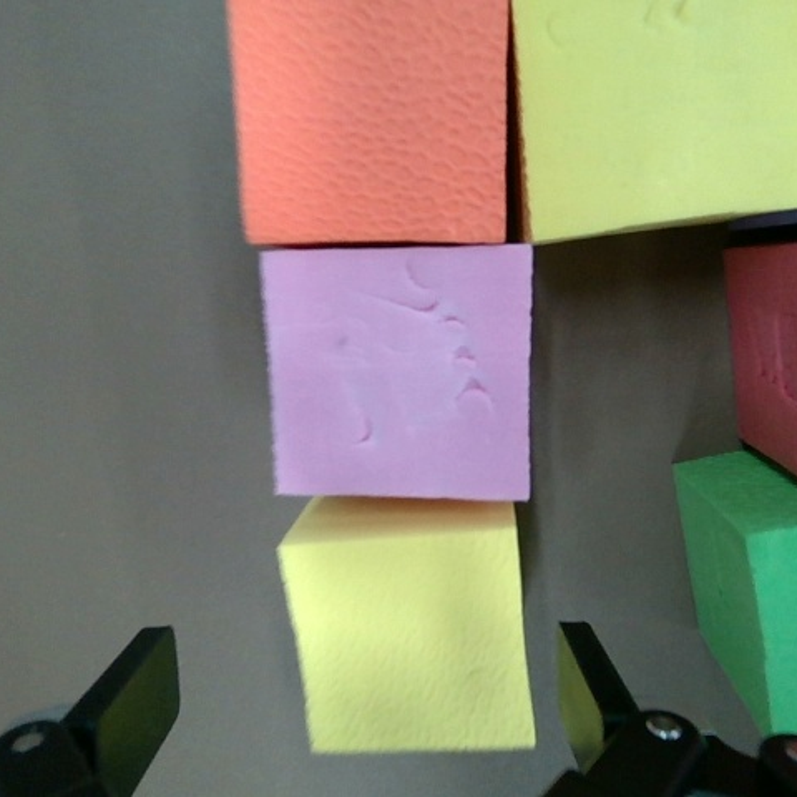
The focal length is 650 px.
By how much, and which way, is the yellow block @ (407, 621) off to the side of the gripper? Use millimetres. Roughly is fine.
10 mm to the right
Vertically, in the tool's frame, how far is it from the tool tip's line to the yellow block @ (407, 621)? Use millimetres. Roughly is fine.
5 mm up
